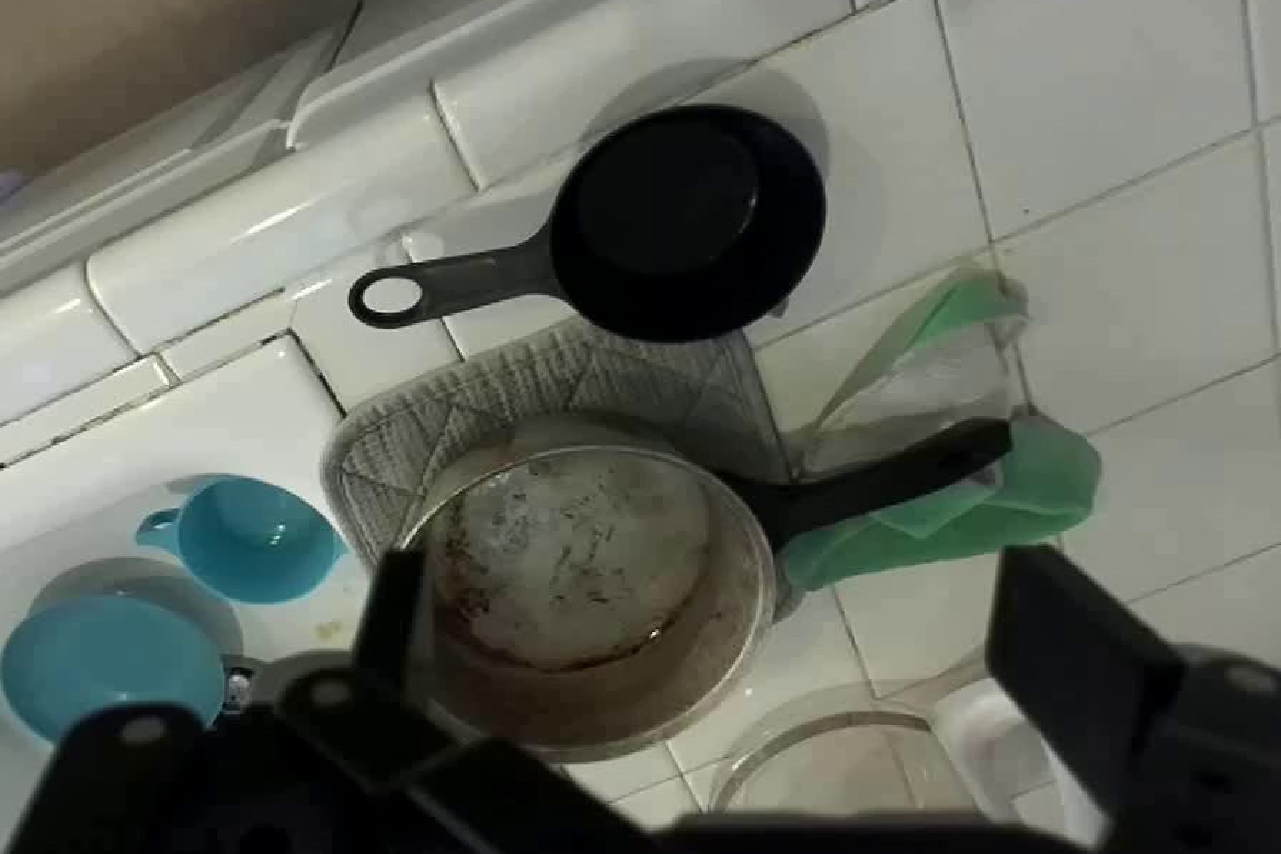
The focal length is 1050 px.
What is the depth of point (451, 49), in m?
0.441
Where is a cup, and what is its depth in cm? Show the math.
Location: (245, 534)
Edge pixels: (186, 500), (318, 584)
Apparent size = √((318 − 186)² + (584 − 500)²) = 156 px
True size ≈ 9.6 cm
Distance = focal length × true size / apparent size = 1050 × 9.6 / 156 = 64.6 cm
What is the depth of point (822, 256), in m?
0.438
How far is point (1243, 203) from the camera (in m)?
0.442
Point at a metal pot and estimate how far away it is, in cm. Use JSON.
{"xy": [601, 548], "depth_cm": 48.7}
